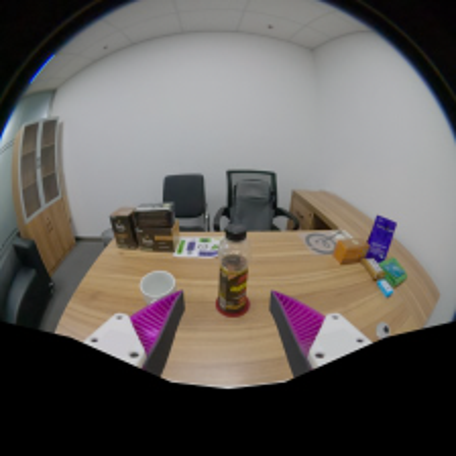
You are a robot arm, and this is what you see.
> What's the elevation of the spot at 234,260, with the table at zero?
approx. 180 mm
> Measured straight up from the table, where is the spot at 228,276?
approx. 140 mm
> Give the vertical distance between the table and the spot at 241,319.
approx. 0 mm
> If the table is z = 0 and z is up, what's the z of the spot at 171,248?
approx. 21 mm
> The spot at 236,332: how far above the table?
approx. 0 mm
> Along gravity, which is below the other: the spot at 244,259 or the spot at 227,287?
the spot at 227,287
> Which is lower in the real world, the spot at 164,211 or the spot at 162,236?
the spot at 162,236
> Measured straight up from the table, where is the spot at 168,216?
approx. 148 mm
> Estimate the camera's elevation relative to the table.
approx. 387 mm
